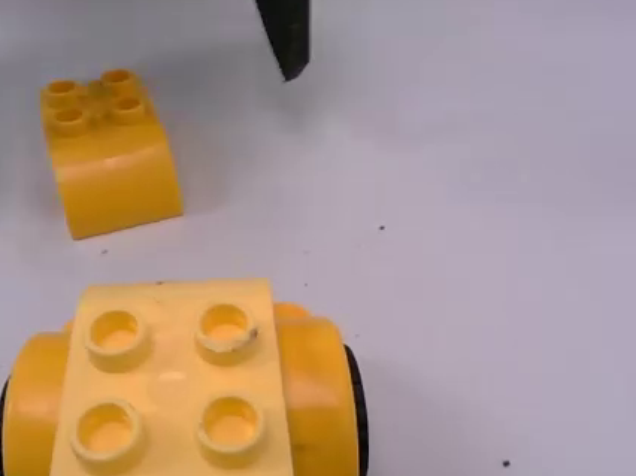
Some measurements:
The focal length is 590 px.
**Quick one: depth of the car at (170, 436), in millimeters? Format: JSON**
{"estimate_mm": 82}

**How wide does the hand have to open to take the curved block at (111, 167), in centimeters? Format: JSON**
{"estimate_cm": 3.2}

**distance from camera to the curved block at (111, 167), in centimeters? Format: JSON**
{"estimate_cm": 15.7}

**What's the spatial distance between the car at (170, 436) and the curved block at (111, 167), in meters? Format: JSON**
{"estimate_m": 0.097}

